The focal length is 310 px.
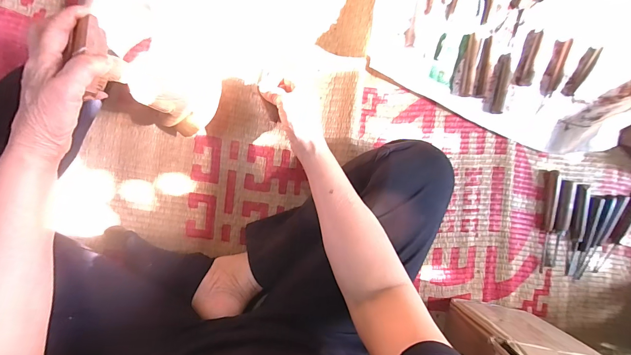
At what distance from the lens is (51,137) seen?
0.294 metres

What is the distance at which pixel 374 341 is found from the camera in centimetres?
30.7

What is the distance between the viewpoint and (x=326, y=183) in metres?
0.386

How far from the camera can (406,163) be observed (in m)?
0.414

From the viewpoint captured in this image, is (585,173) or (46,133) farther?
(585,173)

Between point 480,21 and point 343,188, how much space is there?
1.305 feet

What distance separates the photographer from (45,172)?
0.299 m

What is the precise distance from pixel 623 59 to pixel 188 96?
0.720m

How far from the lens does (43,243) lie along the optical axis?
11.73 inches

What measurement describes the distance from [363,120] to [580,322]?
544 mm

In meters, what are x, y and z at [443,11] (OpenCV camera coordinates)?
(0.214, -0.278, 0.522)

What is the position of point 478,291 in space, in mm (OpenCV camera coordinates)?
(295, 205, 562)

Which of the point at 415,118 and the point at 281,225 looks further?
the point at 415,118

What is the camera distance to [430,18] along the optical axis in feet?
1.713

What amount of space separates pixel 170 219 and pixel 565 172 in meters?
0.696

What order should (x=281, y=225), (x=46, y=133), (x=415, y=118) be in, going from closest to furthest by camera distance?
(x=46, y=133) → (x=281, y=225) → (x=415, y=118)

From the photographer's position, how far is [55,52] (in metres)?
0.303

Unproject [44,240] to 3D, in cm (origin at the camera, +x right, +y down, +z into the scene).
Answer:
(-26.0, 6.0, 29.8)

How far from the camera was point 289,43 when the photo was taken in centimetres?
52.1

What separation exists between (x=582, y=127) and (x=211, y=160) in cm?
63.8

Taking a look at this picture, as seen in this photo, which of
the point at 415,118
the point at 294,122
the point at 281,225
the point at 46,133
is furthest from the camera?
the point at 415,118

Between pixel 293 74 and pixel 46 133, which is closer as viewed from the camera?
pixel 46 133

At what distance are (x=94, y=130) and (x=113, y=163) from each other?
0.057 metres
